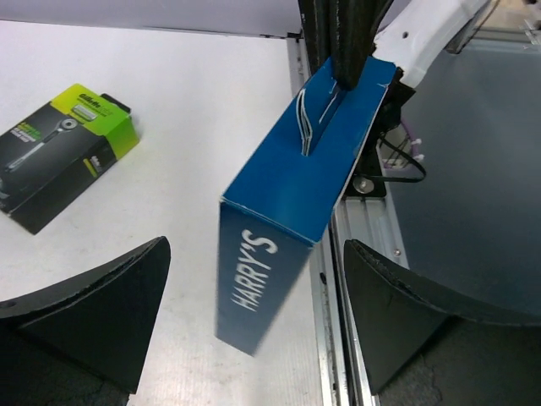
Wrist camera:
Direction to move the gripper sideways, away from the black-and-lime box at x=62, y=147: right.
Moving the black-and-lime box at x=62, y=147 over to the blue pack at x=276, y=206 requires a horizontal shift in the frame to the right.
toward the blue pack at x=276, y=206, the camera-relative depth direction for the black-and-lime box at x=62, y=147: closer
